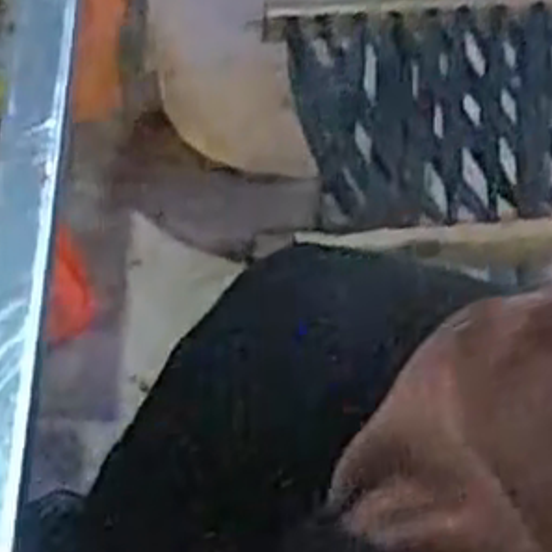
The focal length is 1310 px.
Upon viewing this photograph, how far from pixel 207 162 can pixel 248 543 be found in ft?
1.340

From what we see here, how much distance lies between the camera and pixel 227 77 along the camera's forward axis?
104.4 cm

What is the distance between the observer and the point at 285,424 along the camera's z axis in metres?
0.788

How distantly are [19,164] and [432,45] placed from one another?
1.340 feet

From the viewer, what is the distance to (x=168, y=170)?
111.5 cm

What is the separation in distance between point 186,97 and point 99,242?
13.6 centimetres

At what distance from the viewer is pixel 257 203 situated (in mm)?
1121

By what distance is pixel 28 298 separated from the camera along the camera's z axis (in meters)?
0.501

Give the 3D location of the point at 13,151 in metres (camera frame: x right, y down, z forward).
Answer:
(-0.109, -0.052, 0.543)

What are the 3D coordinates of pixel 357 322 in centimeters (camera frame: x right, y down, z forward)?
(4.8, 2.8, 77.6)

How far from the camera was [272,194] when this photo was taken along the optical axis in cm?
112.2

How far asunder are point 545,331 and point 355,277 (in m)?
0.390

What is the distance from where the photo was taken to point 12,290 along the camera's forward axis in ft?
1.640

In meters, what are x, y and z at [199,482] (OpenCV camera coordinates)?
(-0.047, 0.127, 0.797)

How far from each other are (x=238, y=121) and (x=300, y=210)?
93mm

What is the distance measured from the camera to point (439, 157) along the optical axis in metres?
0.808

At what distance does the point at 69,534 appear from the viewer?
809mm
